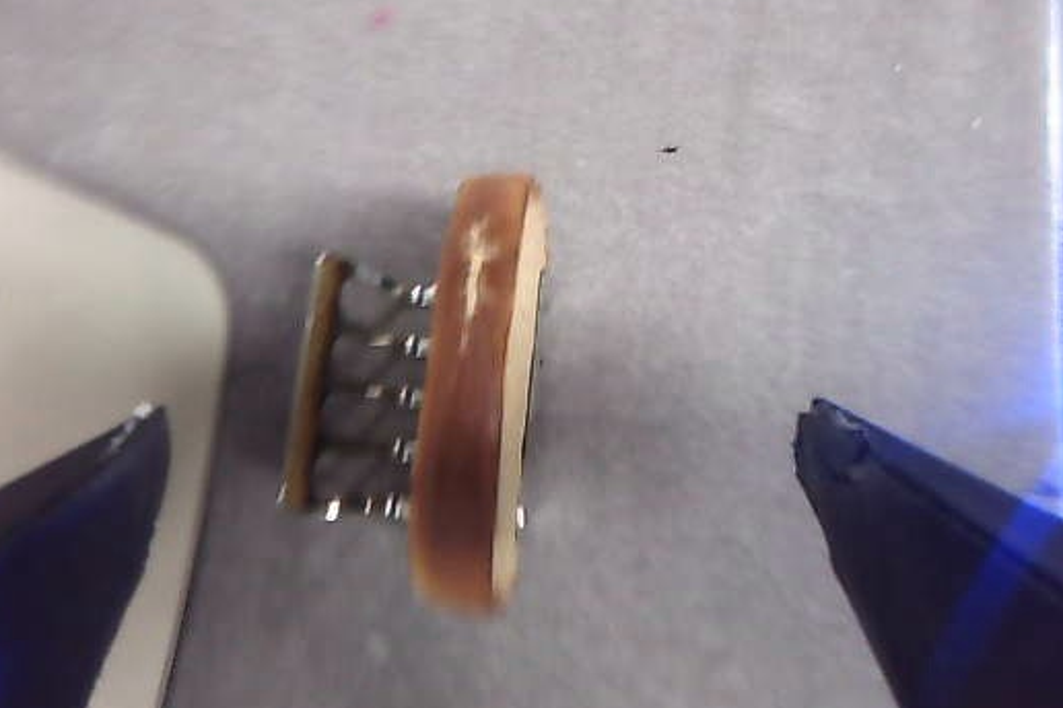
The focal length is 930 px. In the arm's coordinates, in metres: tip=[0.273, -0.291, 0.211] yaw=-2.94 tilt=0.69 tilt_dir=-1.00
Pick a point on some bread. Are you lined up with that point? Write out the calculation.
Bread: pixel (478, 390)
Going straight down, the gripper lands at: (659, 478)
Error right in the image ≈ -0.021 m
Error up in the image ≈ 0.014 m
Image right, in the arm's axes = (cos(yaw), sin(yaw)) = (cos(-2.94), sin(-2.94)) = (-0.980, -0.200)
Image up, in the arm's axes = (-sin(yaw), cos(yaw)) = (0.200, -0.980)
Move = error right × image right + error up × image up = -0.021 × (-0.980, -0.200) + 0.014 × (0.200, -0.980) = (0.023, -0.010) m
Goal = tip + move = (0.273, -0.291) + (0.023, -0.010) = (0.296, -0.301) m
Distance to move = √(0.023² + (-0.010)²) = 0.025 m
Lined up (within 0.02 m)? 0.025 ≥ 0.02, so no
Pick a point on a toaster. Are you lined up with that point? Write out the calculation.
Toaster: pixel (1, 369)
Going straight down, the gripper lands at: (659, 478)
Error right in the image ≈ -0.146 m
Error up in the image ≈ 0.026 m
Image right, in the arm's axes = (cos(yaw), sin(yaw)) = (cos(-2.94), sin(-2.94)) = (-0.980, -0.200)
Image up, in the arm's axes = (-sin(yaw), cos(yaw)) = (0.200, -0.980)
Move = error right × image right + error up × image up = -0.146 × (-0.980, -0.200) + 0.026 × (0.200, -0.980) = (0.148, 0.004) m
Goal = tip + move = (0.273, -0.291) + (0.148, 0.004) = (0.421, -0.287) m
Distance to move = √(0.148² + 0.004²) = 0.148 m
Lined up (within 0.02 m)? 0.148 ≥ 0.02, so no
